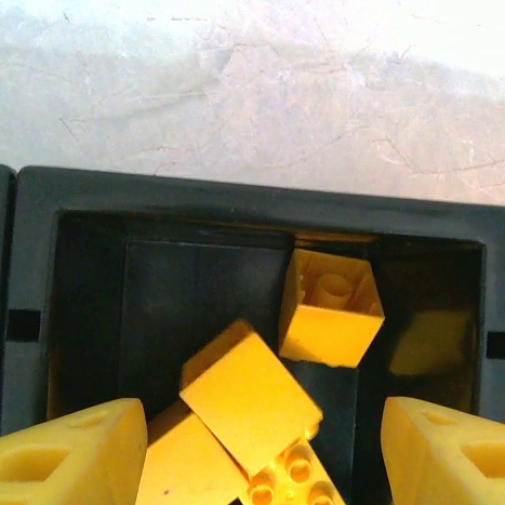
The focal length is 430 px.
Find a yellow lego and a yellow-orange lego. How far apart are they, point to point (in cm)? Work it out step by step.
Yellow lego: pixel (248, 399), depth: about 14.0 cm
Yellow-orange lego: pixel (332, 314), depth: about 14.7 cm
Offset across the image: about 4.0 cm
Depth offset = 14.7 - 14.0 = 0.7 cm
Total distance = sqrt(offset across the image^2 + depth offset^2) = sqrt(4.0^2 + 0.7^2) = 4.1 cm
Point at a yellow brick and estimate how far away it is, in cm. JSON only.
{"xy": [193, 478], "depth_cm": 13.7}
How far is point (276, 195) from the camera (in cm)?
9.9
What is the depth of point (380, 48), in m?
0.181
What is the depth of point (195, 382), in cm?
13.8
